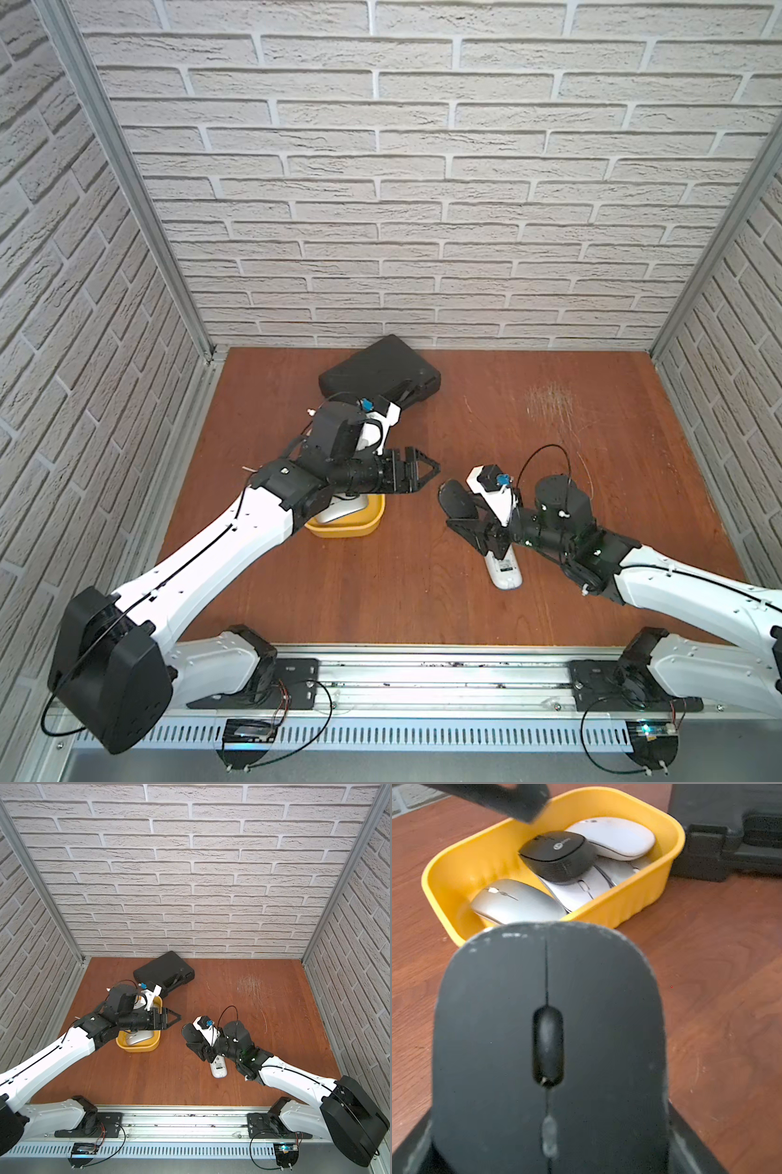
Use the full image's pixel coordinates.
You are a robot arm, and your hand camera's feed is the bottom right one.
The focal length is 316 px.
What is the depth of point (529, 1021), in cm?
6.9
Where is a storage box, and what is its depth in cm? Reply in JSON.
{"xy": [624, 905], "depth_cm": 29.6}
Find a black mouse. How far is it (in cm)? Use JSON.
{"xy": [549, 1055], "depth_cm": 6.9}
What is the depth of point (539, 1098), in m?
0.067
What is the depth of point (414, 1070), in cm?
25.3
